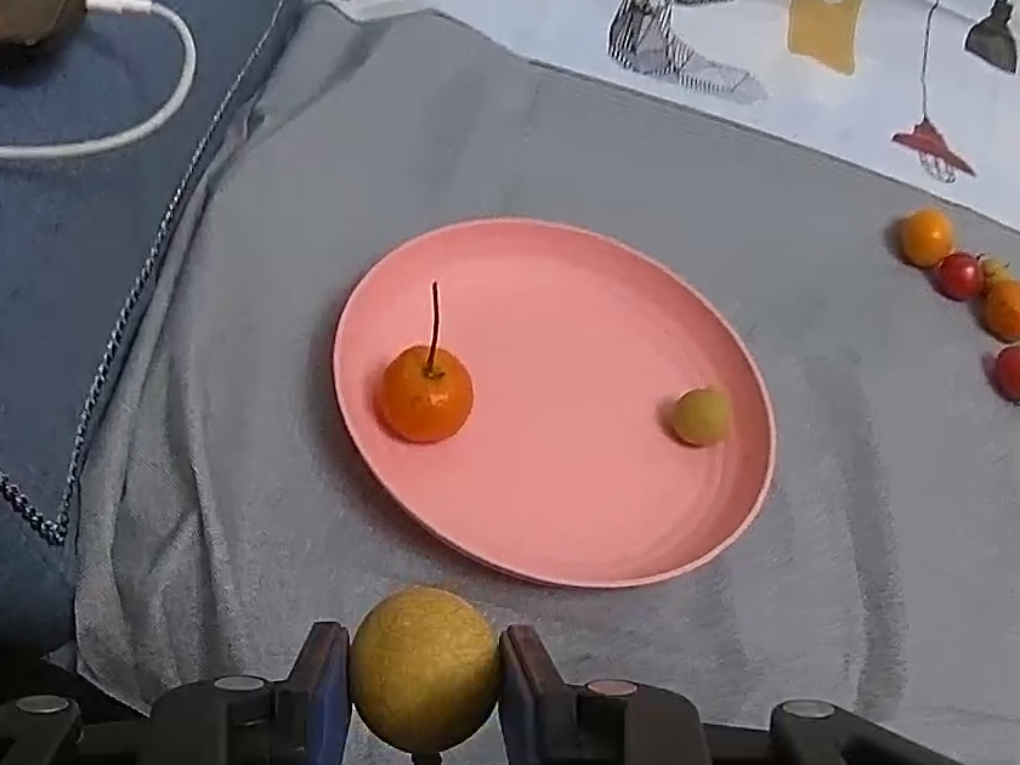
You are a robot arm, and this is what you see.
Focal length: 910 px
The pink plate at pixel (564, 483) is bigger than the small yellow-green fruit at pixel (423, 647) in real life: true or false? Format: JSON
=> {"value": "true"}
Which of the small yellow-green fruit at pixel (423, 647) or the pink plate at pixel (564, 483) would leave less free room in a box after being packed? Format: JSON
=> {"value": "the pink plate"}
